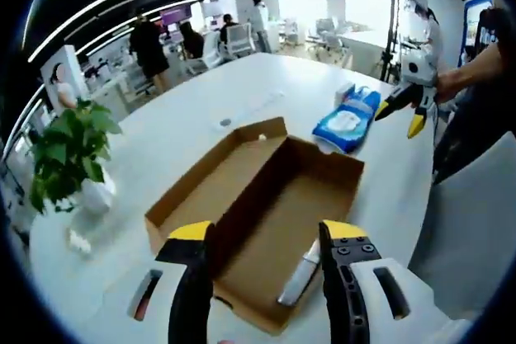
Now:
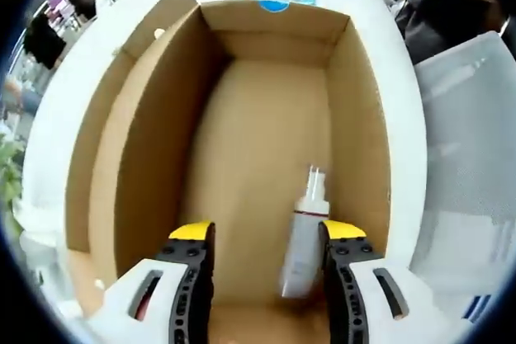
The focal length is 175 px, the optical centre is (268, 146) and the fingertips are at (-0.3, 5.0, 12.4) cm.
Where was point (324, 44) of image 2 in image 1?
[349, 176]
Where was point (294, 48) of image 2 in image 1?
[333, 174]
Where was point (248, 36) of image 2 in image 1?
[310, 160]
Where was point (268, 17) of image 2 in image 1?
[321, 155]
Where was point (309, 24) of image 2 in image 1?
[341, 165]
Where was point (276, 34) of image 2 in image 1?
[324, 164]
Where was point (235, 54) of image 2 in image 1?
[301, 167]
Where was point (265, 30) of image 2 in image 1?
[319, 161]
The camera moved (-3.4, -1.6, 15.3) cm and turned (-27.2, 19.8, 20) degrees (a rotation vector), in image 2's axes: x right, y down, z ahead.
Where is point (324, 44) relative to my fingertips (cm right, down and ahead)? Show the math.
In image 1: (349, 176)
Lens distortion: noticeable, but triangulation still works here
Without the rotation = (349, 176) rotated by (27.2, -19.8, -20) degrees = (277, 74)
Disparity in x = 277 - 324 = -47 px
Pixels from centre = 277 - 268 = 9 px
Depth = (focal length * move right - pixels from centre * move ahead) / disparity = (175 * (-3.4) - 9 * 15.3) / (-47) = (-595 - 137.7) / (-47) = -732.7 / (-47) = 15.6 cm
Right of the camera ≈ 5.9 cm
Down from the camera ≈ -10.8 cm
From the fingertips = (right, down, depth) - fingertips = (5.9, -10.8, 15.6) - (-0.3, 5.0, 12.4) = (6.2, -15.8, 3.2) cm
Between the fingers? no
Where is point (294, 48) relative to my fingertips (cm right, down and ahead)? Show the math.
In image 1: (333, 174)
Lens distortion: too large to triangulate
Depth ≈ 17.7 cm
Right of the camera ≈ 2.9 cm
Down from the camera ≈ -11.3 cm
From the fingertips = (right, down, depth) - fingertips = (2.9, -11.3, 17.7) - (-0.3, 5.0, 12.4) = (3.2, -16.3, 5.3) cm
Between the fingers? no
